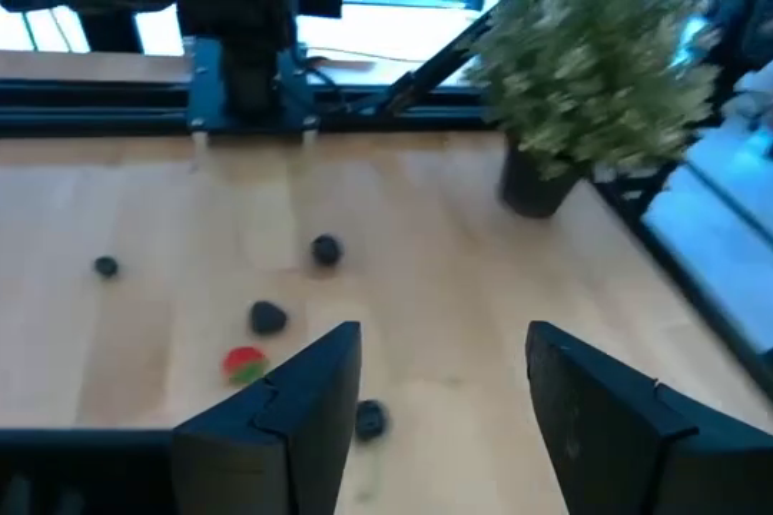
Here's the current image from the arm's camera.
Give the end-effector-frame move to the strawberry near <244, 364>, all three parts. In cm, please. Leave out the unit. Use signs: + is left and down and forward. (+11.4, +10.7, +15.9)
